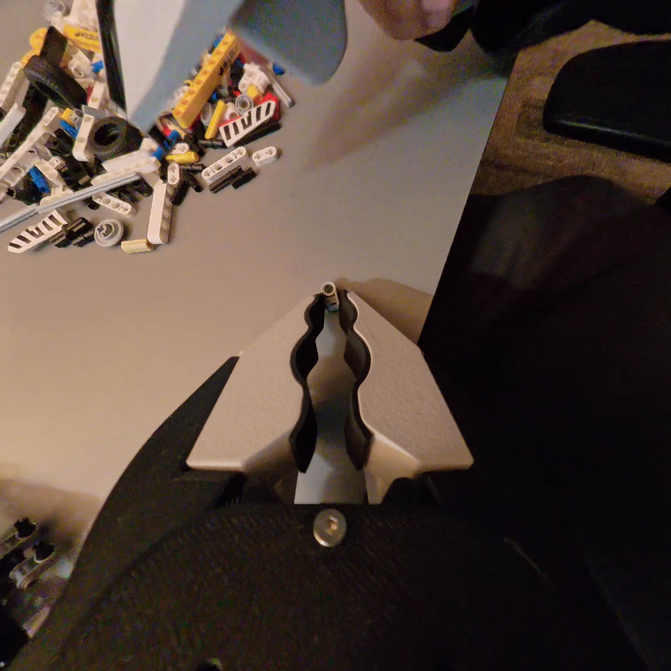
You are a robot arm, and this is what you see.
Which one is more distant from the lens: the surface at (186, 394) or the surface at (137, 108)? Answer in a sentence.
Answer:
Of the surface at (186, 394) and the surface at (137, 108), the camera is farther from the surface at (186, 394).
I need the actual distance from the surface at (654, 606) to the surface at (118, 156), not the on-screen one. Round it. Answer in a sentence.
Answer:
The vector from the surface at (654, 606) to the surface at (118, 156) has a length of 13 inches.
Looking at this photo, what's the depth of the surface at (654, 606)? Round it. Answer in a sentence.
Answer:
The depth of the surface at (654, 606) is 3 inches.
